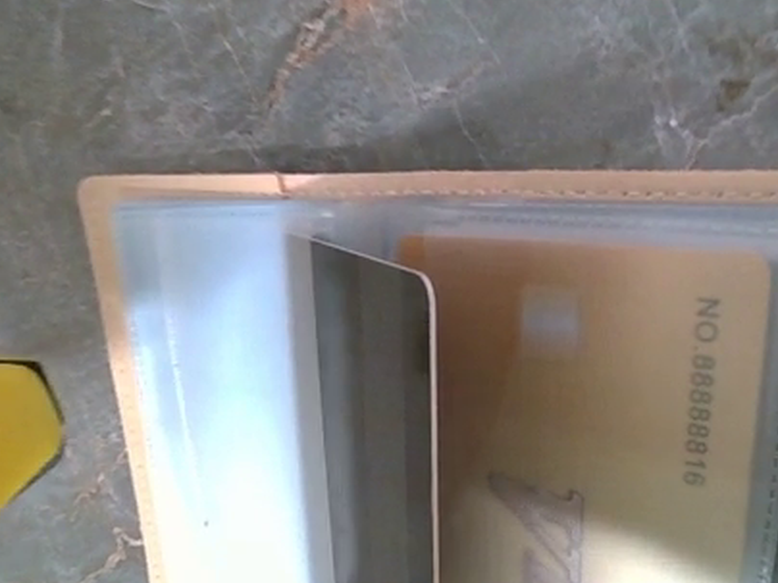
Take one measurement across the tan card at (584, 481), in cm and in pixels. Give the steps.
Actual size ≈ 4.6 cm
Opposite edges: (442, 472), (749, 493)
Size in pixels = √((749 - 442)² + (493 - 472)²) = 308 px
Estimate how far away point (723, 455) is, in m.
0.096
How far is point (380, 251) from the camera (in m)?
0.118
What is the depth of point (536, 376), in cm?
10.7
